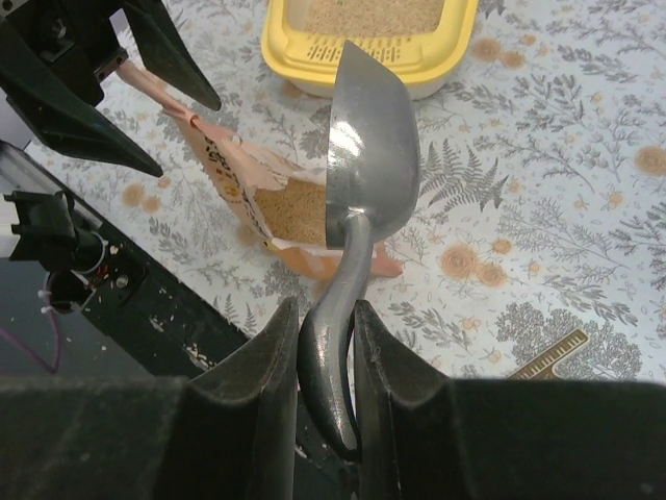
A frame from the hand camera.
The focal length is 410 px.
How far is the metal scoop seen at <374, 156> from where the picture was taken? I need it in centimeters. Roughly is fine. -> Its depth is about 16 centimeters.
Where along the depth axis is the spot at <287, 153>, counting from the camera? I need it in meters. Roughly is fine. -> About 0.60 meters from the camera.
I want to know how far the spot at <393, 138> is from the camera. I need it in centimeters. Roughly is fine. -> Somewhere near 17 centimeters.
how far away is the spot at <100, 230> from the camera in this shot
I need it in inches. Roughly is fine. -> 25 inches, roughly.
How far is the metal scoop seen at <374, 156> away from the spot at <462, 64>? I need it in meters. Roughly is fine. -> Just about 0.51 meters.
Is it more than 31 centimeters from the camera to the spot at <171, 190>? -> Yes.
